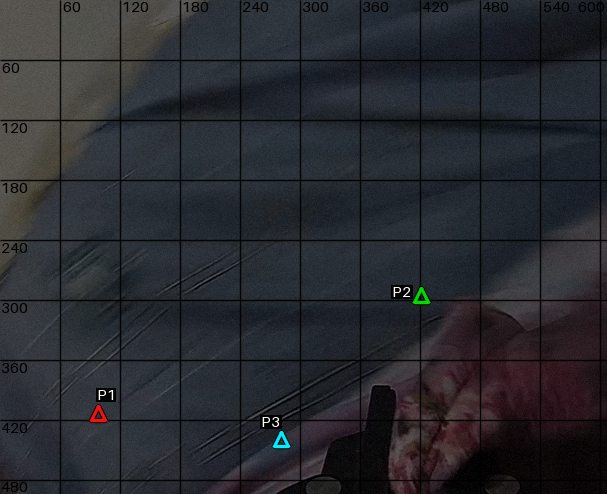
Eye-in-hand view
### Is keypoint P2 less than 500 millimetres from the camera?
Yes

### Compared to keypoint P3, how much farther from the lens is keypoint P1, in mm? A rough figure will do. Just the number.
134

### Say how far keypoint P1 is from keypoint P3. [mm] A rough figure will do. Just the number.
282

